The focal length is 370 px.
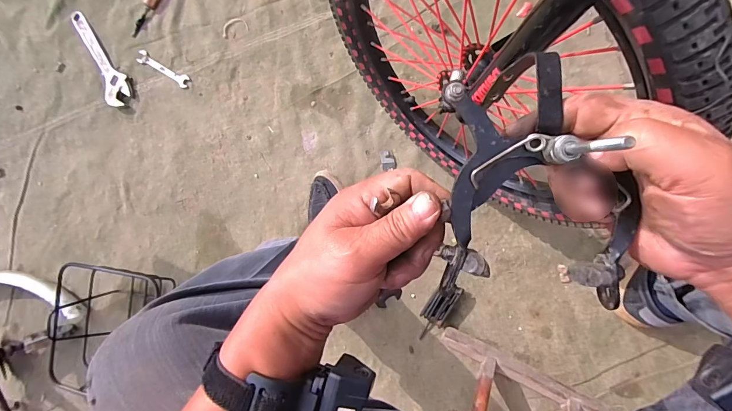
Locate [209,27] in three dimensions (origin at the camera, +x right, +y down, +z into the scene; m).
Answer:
(-0.343, -0.389, 0.800)

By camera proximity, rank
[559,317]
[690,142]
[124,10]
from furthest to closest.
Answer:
1. [124,10]
2. [559,317]
3. [690,142]

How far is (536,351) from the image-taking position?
0.679 metres

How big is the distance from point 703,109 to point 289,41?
700 millimetres

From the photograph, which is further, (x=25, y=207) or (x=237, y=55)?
(x=25, y=207)

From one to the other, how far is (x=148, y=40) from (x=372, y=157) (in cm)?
57.6

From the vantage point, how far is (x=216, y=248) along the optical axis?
81.0cm

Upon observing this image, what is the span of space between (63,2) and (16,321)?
77.8 cm

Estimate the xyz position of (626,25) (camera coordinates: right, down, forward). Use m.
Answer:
(0.181, -0.126, 0.262)

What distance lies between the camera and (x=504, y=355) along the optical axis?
0.681 metres

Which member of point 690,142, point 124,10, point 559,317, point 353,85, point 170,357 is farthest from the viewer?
point 124,10

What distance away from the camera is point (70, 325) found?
838mm

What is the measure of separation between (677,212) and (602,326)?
58.2cm

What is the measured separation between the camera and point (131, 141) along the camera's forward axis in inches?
32.74

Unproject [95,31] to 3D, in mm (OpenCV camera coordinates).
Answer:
(-618, -399, 832)

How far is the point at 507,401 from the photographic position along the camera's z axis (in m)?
0.689

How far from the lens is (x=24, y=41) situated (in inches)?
33.47

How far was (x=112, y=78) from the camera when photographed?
2.692 feet

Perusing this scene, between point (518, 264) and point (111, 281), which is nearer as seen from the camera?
point (518, 264)

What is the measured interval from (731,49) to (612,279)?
17.8cm

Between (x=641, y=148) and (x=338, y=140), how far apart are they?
2.022 feet

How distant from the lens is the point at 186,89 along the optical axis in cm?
80.9

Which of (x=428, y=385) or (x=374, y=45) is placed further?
(x=428, y=385)
